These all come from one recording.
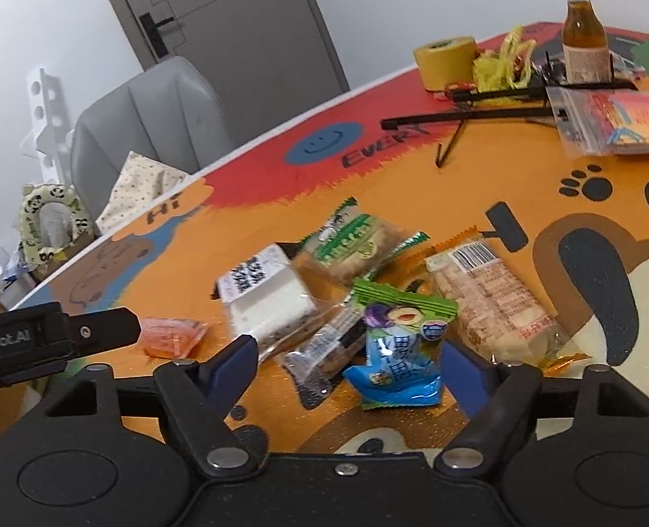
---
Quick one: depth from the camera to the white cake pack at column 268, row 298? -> ~236mm
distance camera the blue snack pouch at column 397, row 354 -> ~172mm
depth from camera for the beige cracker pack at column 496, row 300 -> ~171mm
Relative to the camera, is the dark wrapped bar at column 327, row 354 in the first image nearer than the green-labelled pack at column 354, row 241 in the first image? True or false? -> True
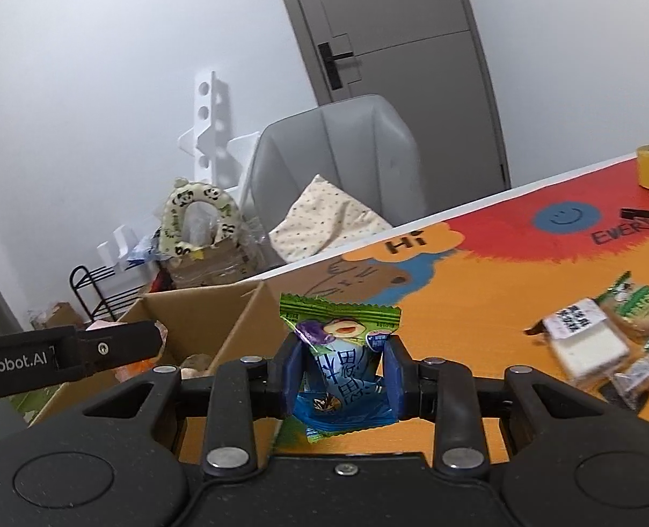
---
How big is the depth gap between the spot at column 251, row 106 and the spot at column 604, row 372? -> ~1603mm
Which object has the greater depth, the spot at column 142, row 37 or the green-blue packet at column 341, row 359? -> The spot at column 142, row 37
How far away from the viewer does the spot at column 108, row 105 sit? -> ~1772mm
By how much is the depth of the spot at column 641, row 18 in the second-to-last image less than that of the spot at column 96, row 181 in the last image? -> 1521mm
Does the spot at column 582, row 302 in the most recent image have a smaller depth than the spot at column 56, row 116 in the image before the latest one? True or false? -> True
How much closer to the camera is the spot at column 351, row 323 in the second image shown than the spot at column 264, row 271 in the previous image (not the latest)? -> 107mm
